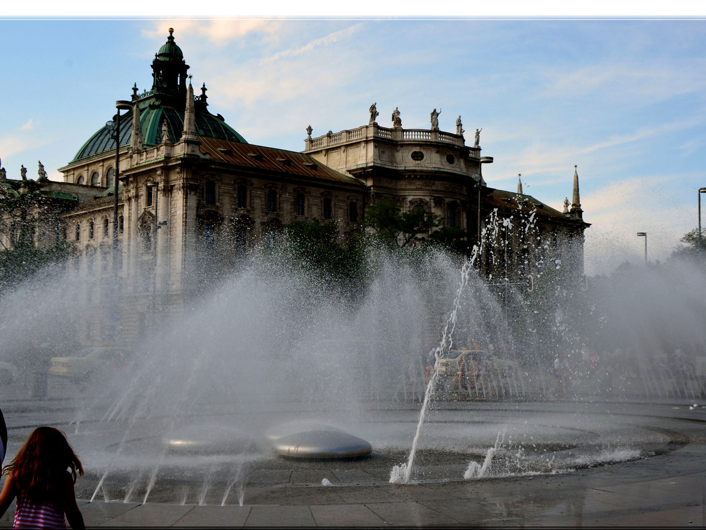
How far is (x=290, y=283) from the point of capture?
145 feet

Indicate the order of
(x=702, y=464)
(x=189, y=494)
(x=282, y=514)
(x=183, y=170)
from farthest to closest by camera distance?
(x=183, y=170)
(x=702, y=464)
(x=189, y=494)
(x=282, y=514)

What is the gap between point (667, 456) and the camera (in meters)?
11.4

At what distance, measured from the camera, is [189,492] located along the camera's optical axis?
892 centimetres

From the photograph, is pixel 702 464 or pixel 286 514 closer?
pixel 286 514

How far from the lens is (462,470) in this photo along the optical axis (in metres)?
10.4

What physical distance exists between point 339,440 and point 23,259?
53.9ft

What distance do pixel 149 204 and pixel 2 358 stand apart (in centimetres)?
3771

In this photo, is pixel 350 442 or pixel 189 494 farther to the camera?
pixel 350 442

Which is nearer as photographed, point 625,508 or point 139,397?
point 625,508

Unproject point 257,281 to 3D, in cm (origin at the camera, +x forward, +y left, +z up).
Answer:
(4731, 565, -96)

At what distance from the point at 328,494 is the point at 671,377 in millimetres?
22369

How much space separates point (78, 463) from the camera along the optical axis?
5.55 meters

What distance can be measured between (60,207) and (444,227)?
31.5 meters

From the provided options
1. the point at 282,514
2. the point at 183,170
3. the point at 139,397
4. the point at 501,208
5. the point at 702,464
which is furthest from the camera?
the point at 501,208

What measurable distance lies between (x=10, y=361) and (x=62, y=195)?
50.8 meters

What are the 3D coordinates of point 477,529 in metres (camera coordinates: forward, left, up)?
(6.93, -1.10, -2.34)

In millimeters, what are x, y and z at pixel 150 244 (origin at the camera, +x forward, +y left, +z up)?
(58502, 14832, 1466)

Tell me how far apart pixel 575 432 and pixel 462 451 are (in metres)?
3.35

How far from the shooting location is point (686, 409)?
64.1 ft

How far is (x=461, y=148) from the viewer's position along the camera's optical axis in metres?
68.8

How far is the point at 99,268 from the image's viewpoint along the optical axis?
55.9 m

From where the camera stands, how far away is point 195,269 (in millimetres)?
54875
